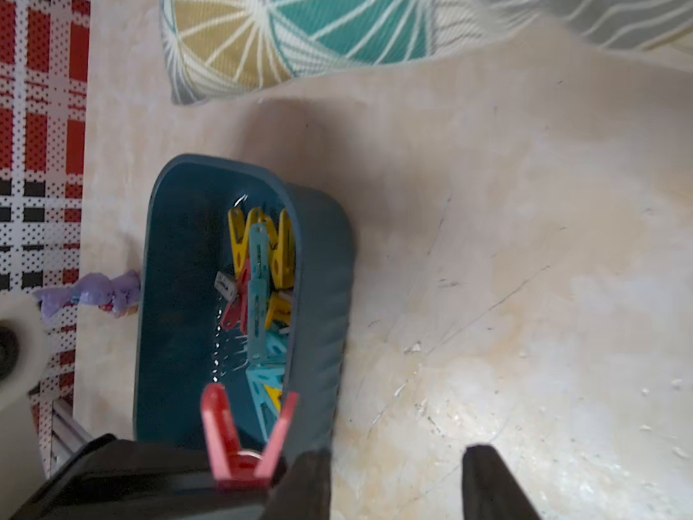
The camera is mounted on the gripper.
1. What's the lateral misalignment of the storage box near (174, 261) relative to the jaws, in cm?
17.6 centimeters left
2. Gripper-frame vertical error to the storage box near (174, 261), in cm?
7.6 centimeters down
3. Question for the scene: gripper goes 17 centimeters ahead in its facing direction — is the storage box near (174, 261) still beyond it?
yep
